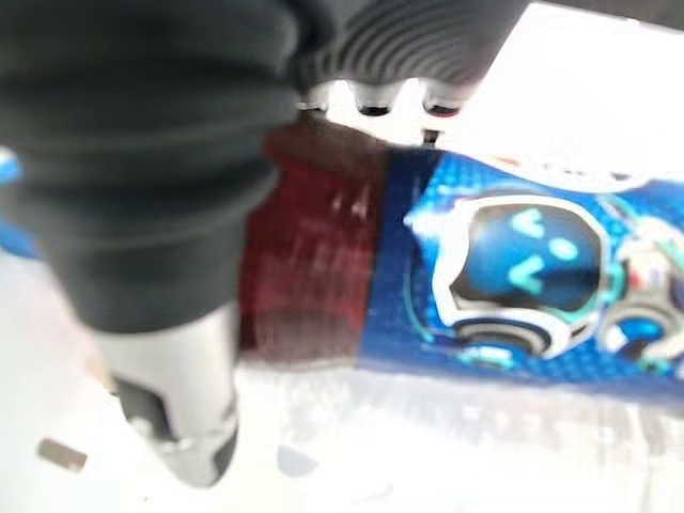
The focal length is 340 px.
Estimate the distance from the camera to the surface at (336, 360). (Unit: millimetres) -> 94
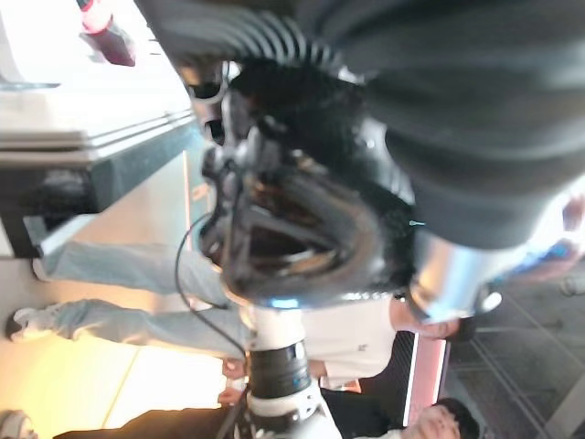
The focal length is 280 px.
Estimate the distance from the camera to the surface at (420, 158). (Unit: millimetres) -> 66
